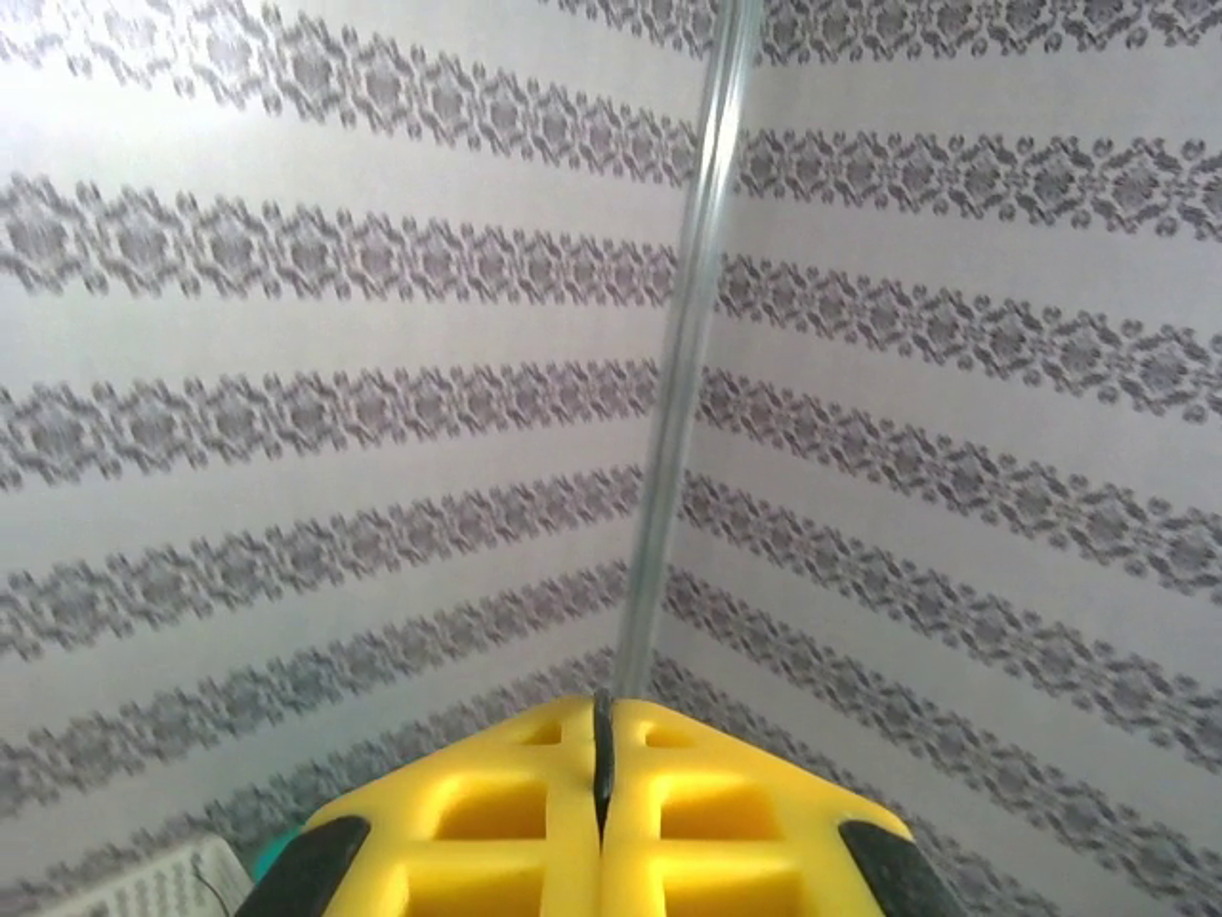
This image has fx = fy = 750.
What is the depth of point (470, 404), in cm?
75.4
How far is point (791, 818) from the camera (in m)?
0.066
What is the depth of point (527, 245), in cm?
73.8
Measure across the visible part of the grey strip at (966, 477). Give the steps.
Physical size ~ 6.8 cm
Endpoints: (956, 513), (976, 445)
Size in the image = sqrt((976 - 956)**2 + (513 - 445)**2) = 71 px
